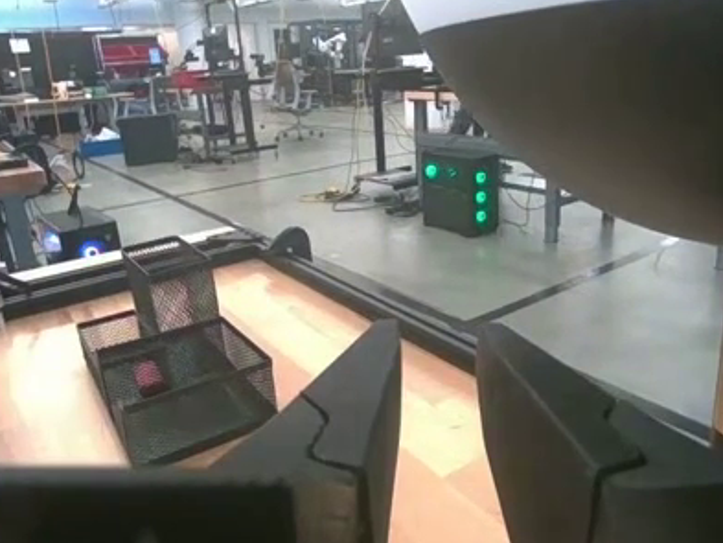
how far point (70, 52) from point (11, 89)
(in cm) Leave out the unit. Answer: 49.1
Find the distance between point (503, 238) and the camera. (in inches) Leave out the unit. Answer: 136.8
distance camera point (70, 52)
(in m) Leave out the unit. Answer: 4.400
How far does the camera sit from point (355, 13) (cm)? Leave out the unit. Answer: 480.3
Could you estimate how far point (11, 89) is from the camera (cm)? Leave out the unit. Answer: 422.6
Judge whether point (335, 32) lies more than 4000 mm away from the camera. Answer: yes
